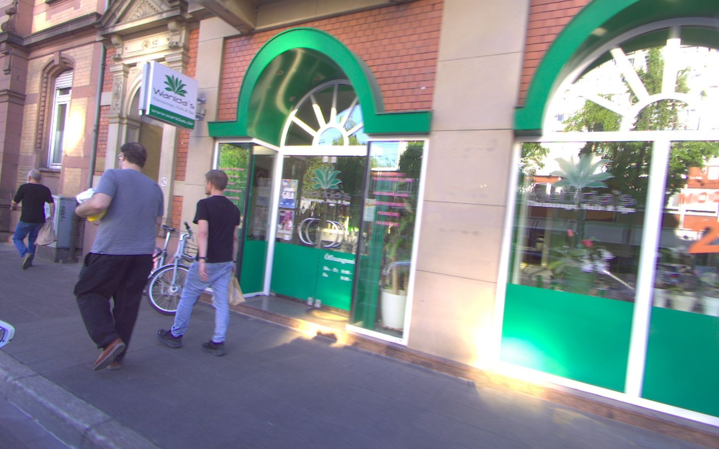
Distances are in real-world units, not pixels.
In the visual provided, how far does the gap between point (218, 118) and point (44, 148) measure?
20.5ft

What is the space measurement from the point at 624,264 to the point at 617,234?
74 centimetres

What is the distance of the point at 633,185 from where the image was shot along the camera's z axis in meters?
8.29

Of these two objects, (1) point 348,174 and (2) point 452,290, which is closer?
(2) point 452,290

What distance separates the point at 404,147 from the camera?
177 inches

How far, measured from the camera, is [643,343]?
318 cm

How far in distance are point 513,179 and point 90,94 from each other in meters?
8.38

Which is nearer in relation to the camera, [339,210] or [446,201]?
[446,201]

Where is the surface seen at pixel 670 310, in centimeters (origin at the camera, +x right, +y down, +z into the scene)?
(288, 68, 344)

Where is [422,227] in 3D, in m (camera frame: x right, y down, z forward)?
(0.66, -0.08, 3.97)

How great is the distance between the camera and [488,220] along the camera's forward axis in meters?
3.64

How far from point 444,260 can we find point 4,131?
11008 mm

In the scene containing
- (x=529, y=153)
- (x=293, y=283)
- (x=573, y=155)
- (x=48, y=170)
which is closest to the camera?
(x=573, y=155)

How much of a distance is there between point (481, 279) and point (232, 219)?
100 inches

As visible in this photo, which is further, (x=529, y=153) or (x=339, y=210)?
(x=339, y=210)

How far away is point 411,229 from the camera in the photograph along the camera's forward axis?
4650 mm

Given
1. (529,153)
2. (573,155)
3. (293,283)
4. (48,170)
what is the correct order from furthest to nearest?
1. (48,170)
2. (293,283)
3. (529,153)
4. (573,155)

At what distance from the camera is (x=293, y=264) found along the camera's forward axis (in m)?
5.59

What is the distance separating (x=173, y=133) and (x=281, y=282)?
3.06 m

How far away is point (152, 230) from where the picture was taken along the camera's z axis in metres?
3.16

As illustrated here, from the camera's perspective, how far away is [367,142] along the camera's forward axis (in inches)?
171

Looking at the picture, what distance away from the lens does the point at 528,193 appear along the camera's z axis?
11.8ft

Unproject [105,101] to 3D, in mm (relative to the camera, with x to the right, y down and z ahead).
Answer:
(-5050, -2530, 7309)
